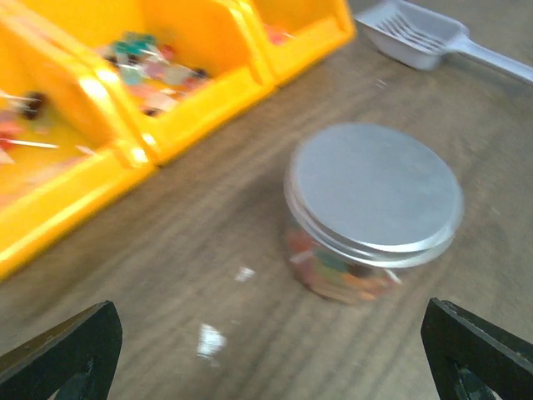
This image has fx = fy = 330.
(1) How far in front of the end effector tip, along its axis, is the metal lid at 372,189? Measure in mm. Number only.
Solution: 70
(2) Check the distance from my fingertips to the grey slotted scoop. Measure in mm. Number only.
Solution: 404
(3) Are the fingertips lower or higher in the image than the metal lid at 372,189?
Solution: lower
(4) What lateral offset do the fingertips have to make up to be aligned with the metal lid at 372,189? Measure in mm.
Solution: right 48
